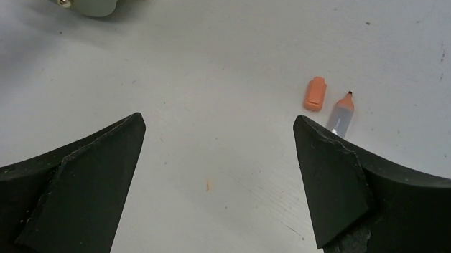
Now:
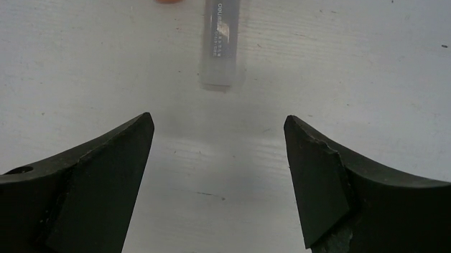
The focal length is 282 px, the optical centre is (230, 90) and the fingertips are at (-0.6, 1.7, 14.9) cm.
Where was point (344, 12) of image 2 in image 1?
[411, 151]
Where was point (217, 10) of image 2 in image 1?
[337, 121]
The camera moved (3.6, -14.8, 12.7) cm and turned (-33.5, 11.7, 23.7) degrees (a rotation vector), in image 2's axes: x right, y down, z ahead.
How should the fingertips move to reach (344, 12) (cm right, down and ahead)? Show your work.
Same point in image 1: (411, 151)
Lens distortion: small
Without the rotation = (411, 151) rotated by (33.5, -11.7, -23.7) degrees = (329, -84)
Parallax in y = -84 - 12 = -96 px
Pixels from centre = -84 - 90 = -174 px
Depth = (focal length * move down - pixels from centre * move ahead) / parallax = (282 * (-14.8) - (-174) * 12.7) / (-96) = (-4173.6 - (-2209.8)) / (-96) = -1963.8 / (-96) = 20.5 cm
Right of the camera = (x - centre x) * depth / focal length = (344 - 230) * 20.5 / 282 = 8.3 cm
Down from the camera = (y - centre y) * depth / focal length = (12 - 90) * 20.5 / 282 = -5.7 cm
Offset = (right, down, depth) - fingertips = (8.3, -5.7, 20.5) - (-0.6, 1.7, 14.9) = (8.9, -7.4, 5.6) cm
Between the fingers? no
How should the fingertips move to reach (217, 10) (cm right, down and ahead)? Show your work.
Same point in image 1: (337, 121)
Lens distortion: small
Without the rotation = (337, 121) rotated by (33.5, -11.7, -23.7) degrees = (253, -88)
Parallax in y = -88 - 10 = -98 px
Pixels from centre = -88 - 90 = -178 px
Depth = (focal length * move down - pixels from centre * move ahead) / parallax = (282 * (-14.8) - (-178) * 12.7) / (-98) = (-4173.6 - (-2260.6)) / (-98) = -1913 / (-98) = 19.5 cm
Right of the camera = (x - centre x) * depth / focal length = (217 - 230) * 19.5 / 282 = -0.9 cm
Down from the camera = (y - centre y) * depth / focal length = (10 - 90) * 19.5 / 282 = -5.5 cm
Offset = (right, down, depth) - fingertips = (-0.9, -5.5, 19.5) - (-0.6, 1.7, 14.9) = (-0.3, -7.2, 4.6) cm
Between the fingers? no
